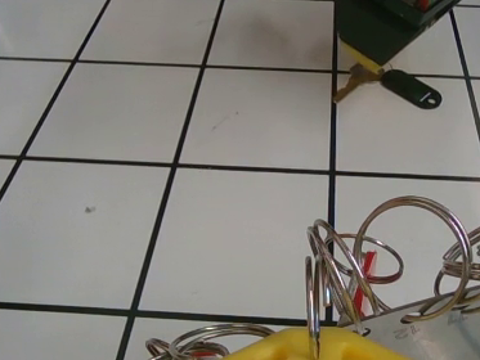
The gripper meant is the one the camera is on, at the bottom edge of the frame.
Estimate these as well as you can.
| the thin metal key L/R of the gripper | right |
